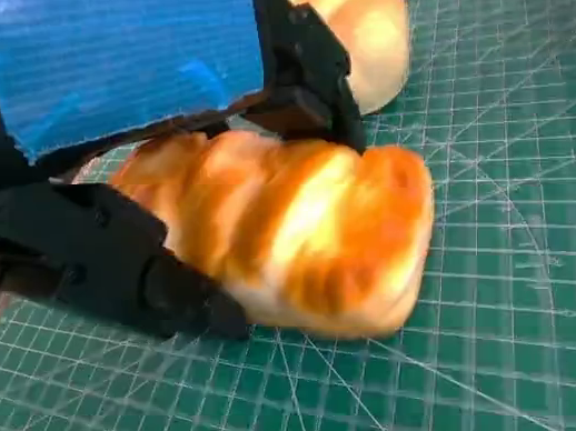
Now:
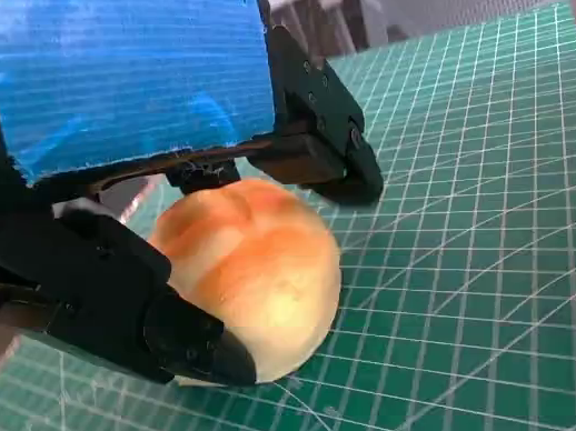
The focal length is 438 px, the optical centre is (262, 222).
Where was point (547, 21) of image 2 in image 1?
out of view
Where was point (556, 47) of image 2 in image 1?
out of view
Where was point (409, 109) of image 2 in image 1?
out of view
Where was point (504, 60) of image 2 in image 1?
out of view
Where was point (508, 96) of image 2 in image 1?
out of view
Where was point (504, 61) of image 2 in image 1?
out of view
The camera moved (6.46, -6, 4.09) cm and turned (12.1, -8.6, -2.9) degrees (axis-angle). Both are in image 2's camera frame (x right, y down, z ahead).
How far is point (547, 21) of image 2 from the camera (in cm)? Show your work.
Match in image 1: out of view, so can't triangulate
Estimated depth ~ 24.4 cm
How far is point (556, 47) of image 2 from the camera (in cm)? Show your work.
Match in image 1: out of view, so can't triangulate
Estimated depth ~ 22.0 cm
